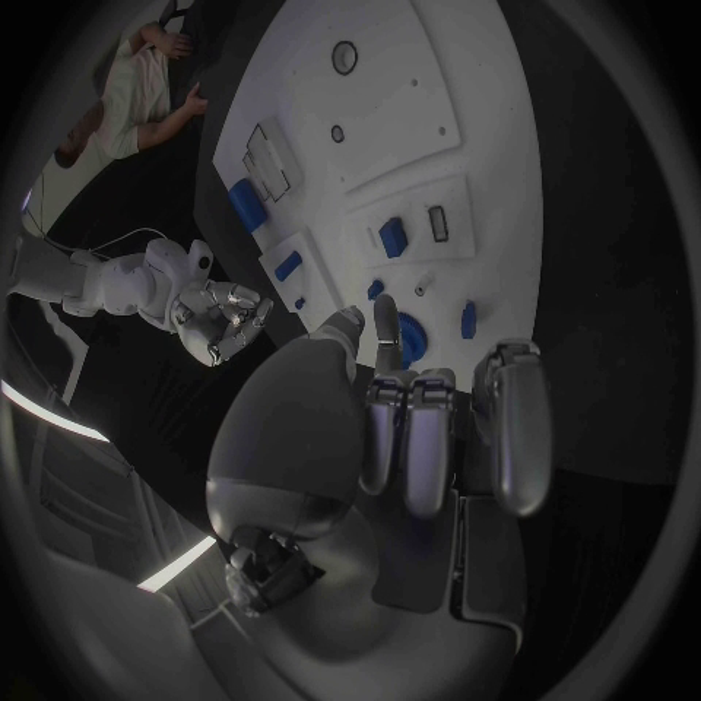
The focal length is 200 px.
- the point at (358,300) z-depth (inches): 10.2
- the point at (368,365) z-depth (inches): 13.6
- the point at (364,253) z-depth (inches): 7.7
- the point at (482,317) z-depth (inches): 6.5
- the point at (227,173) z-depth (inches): 9.0
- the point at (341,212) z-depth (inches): 7.3
